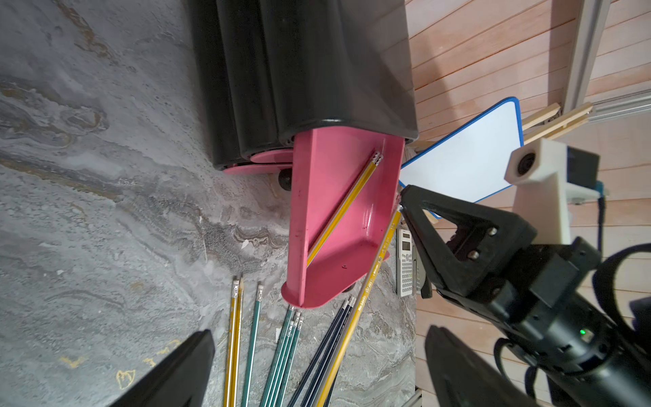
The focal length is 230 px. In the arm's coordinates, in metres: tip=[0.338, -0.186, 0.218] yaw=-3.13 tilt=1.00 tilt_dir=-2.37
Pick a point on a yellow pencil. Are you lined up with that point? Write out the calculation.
Yellow pencil: pixel (376, 158)
Going straight down, the gripper lands at: (169, 283)
Error right in the picture ≈ 0.178 m
Error up in the picture ≈ 0.135 m
Picture right, in the arm's axes = (cos(yaw), sin(yaw)) = (cos(-3.13), sin(-3.13)) = (-1.000, -0.012)
Picture up, in the arm's axes = (-sin(yaw), cos(yaw)) = (0.012, -1.000)
Move = error right × picture right + error up × picture up = 0.178 × (-1.000, -0.012) + 0.135 × (0.012, -1.000) = (-0.176, -0.137) m
Goal = tip + move = (0.338, -0.186) + (-0.176, -0.137) = (0.162, -0.323) m
Length of the move = √((-0.176)² + (-0.137)²) = 0.223 m
Lined up (within 0.02 m)? 0.223 ≥ 0.02, so no
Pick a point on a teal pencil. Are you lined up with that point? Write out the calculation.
Teal pencil: pixel (261, 287)
Going straight down, the gripper lands at: (169, 283)
Error right in the picture ≈ 0.105 m
Error up in the picture ≈ -0.016 m
Picture right, in the arm's axes = (cos(yaw), sin(yaw)) = (cos(-3.13), sin(-3.13)) = (-1.000, -0.012)
Picture up, in the arm's axes = (-sin(yaw), cos(yaw)) = (0.012, -1.000)
Move = error right × picture right + error up × picture up = 0.105 × (-1.000, -0.012) + (-0.016) × (0.012, -1.000) = (-0.105, 0.015) m
Goal = tip + move = (0.338, -0.186) + (-0.105, 0.015) = (0.233, -0.171) m
Length of the move = √((-0.105)² + 0.015²) = 0.106 m
Lined up (within 0.02 m)? 0.106 ≥ 0.02, so no
